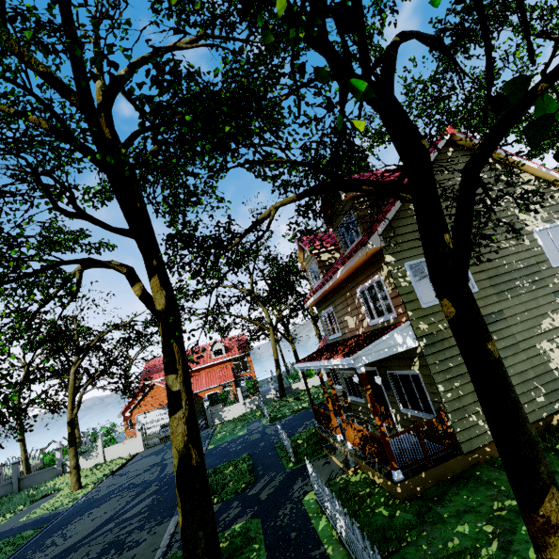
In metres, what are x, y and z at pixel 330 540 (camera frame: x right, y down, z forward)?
(1.14, 5.77, 6.62)

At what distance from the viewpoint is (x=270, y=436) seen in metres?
17.5

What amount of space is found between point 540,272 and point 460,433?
19.1ft

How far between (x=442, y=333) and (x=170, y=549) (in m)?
9.95

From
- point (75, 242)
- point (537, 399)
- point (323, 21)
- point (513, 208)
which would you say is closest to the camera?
point (323, 21)

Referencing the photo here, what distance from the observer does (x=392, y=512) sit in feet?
22.0

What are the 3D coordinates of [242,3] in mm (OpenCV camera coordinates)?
(-256, -1912, 2094)

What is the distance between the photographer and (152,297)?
9.05 meters

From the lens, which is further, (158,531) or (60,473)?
(60,473)

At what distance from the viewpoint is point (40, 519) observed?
15948 millimetres

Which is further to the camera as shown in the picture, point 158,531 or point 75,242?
point 75,242

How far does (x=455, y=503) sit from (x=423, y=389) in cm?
280

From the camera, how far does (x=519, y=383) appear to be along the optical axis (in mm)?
8207

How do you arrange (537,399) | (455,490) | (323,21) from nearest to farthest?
(323,21) → (455,490) → (537,399)

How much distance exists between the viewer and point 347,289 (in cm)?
1178

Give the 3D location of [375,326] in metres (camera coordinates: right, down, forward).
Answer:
(3.31, 1.62, 10.35)

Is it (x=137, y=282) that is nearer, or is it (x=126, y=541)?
(x=137, y=282)

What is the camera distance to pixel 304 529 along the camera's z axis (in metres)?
7.36

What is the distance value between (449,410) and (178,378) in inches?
280

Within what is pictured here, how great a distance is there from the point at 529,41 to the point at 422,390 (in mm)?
9199

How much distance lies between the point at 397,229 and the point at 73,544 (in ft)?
53.0

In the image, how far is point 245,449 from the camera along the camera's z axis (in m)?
16.5

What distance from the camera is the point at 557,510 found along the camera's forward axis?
310 cm
